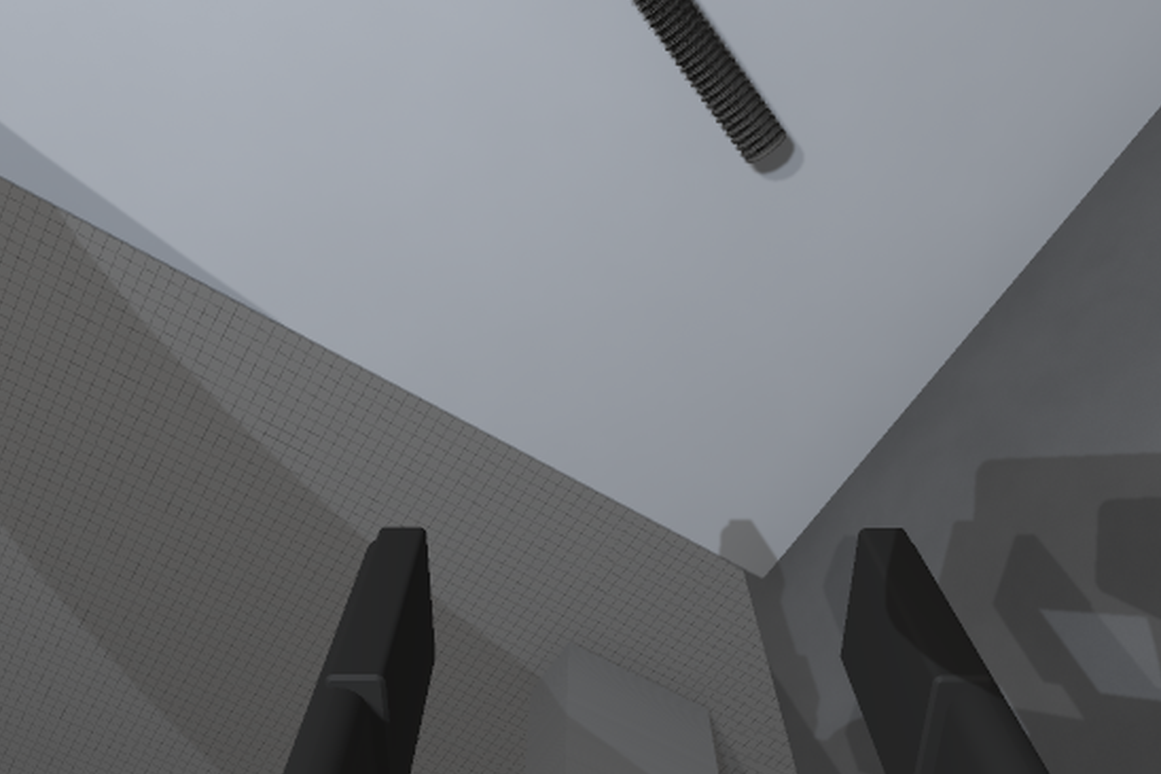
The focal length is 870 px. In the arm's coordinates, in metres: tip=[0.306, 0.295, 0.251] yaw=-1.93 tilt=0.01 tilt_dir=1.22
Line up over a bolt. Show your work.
Bolt: at (670, 11)
Where the gripper would land: (606, 209)
Error right in the image: about 0.022 m
Error up in the image: about 0.081 m
Image right, in the arm's axes = (cos(yaw), sin(yaw)) = (cos(-1.93), sin(-1.93)) = (-0.352, -0.936)
Image up, in the arm's axes = (-sin(yaw), cos(yaw)) = (0.936, -0.352)
Move = error right * image right + error up * image up = 0.022 * (-0.352, -0.936) + 0.081 * (0.936, -0.352) = (0.068, -0.049) m
New position = tip + move = (0.306, 0.295) + (0.068, -0.049) = (0.374, 0.246) m
Distance to move = sqrt(0.068^2 + (-0.049)^2) = 0.084 m
Lined up to begin with (within 0.02 m)? 0.084 >= 0.02, so no
